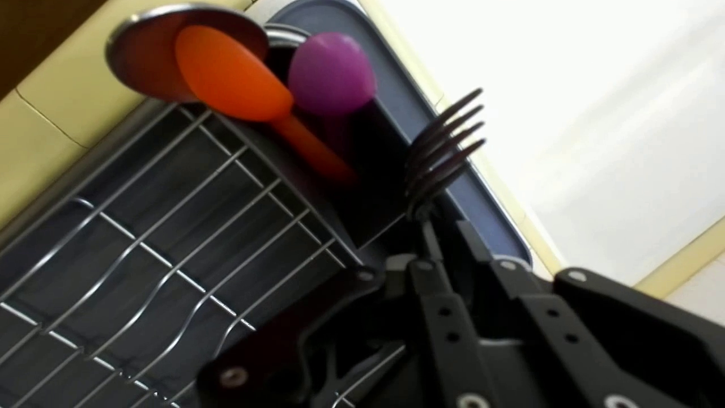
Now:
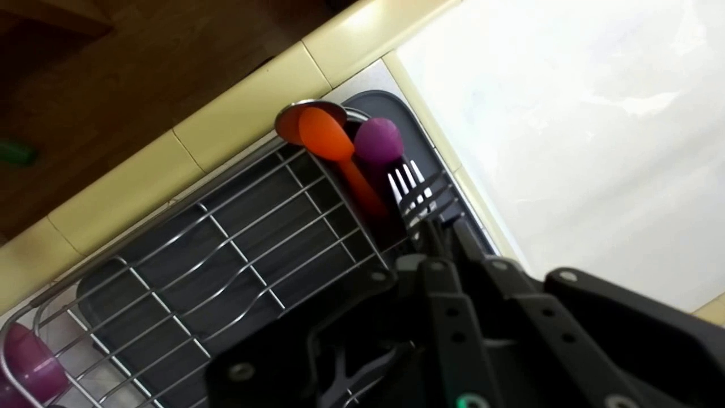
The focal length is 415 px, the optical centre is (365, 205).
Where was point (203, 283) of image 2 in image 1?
[118, 299]
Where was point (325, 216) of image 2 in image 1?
[270, 190]
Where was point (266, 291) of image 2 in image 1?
[206, 299]
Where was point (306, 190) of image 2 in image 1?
[236, 158]
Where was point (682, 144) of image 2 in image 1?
[682, 38]
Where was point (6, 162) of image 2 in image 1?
out of view
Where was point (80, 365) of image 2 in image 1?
out of view
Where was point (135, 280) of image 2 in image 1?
[13, 316]
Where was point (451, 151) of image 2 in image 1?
[427, 77]
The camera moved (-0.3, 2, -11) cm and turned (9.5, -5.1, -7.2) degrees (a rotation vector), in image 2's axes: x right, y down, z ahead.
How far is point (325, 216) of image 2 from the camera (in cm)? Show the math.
Same point in image 1: (270, 190)
Lens distortion: small
With the camera's turn undone = (270, 190) rotated by (-9.5, 5.1, 7.2) degrees = (306, 249)
Shift in y = 249 - 216 = 33 px
Pixels from centre = 249 - 205 = 44 px
Depth = (focal length * move down - pixels from centre * move ahead) / shift = (415 * 2 - 44 * (-11)) / 33 = (830 - (-484)) / 33 = 1314 / 33 = 39.8 cm
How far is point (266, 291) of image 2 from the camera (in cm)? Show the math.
Same point in image 1: (206, 299)
Lens distortion: small
With the camera's turn undone = (206, 299) rotated by (-9.5, 5.1, 7.2) degrees = (226, 351)
Shift in y = 351 - 291 = 60 px
Pixels from centre = 351 - 205 = 146 px
Depth = (focal length * move down - pixels from centre * move ahead) / shift = (415 * 2 - 146 * (-11)) / 60 = (830 - (-1606)) / 60 = 2436 / 60 = 40.6 cm
